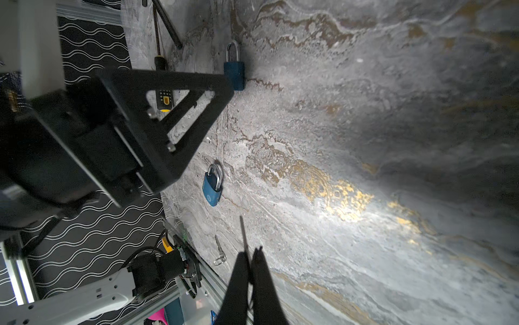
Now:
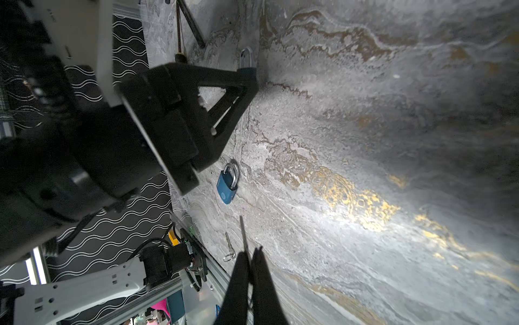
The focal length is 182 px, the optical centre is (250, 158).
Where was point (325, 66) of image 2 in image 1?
[293, 56]
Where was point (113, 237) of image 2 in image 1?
[104, 249]
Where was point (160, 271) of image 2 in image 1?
[151, 281]
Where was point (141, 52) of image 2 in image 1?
[125, 58]
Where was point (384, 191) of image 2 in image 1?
[357, 179]
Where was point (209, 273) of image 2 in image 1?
[203, 278]
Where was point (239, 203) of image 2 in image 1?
[225, 205]
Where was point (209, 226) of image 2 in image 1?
[200, 230]
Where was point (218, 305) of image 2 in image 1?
[213, 311]
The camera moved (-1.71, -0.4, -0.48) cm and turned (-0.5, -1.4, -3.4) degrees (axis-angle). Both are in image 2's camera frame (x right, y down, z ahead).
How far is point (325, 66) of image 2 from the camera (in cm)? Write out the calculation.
Match in image 1: (293, 56)
Lens distortion: small, but non-square pixels can throw off triangulation
Depth by eye ≈ 13.3 cm
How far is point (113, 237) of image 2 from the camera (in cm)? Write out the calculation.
Match in image 1: (104, 249)
Lens distortion: small, but non-square pixels can throw off triangulation
Depth by eye ≈ 66.0 cm
